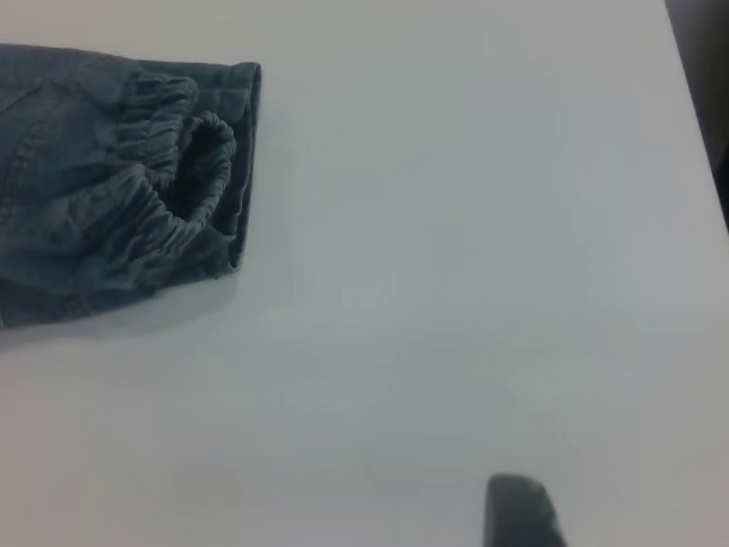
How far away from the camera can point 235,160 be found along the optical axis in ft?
1.626

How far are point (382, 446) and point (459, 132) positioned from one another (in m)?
0.210

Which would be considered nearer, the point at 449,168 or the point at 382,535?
the point at 382,535

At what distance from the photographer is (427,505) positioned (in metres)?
0.403

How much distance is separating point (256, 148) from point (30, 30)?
20.4 centimetres

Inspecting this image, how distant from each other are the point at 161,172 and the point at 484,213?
0.182m

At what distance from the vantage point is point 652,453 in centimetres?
40.8

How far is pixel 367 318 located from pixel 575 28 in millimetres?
256

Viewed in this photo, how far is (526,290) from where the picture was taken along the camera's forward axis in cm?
46.4

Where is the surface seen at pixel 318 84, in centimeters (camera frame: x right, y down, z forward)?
(-3.0, -12.3, 56.0)

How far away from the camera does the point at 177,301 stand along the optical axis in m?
0.478

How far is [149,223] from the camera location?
1.394ft

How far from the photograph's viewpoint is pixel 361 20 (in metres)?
0.590

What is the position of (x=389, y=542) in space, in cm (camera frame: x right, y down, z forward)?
(1.2, 12.6, 39.4)

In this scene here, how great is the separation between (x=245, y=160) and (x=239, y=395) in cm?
14.0

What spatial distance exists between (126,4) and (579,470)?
0.446 meters

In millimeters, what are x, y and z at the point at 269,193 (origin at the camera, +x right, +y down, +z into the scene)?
(-57, -48, 513)

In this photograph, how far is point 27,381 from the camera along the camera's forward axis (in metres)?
0.457

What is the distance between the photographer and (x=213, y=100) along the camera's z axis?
0.511m
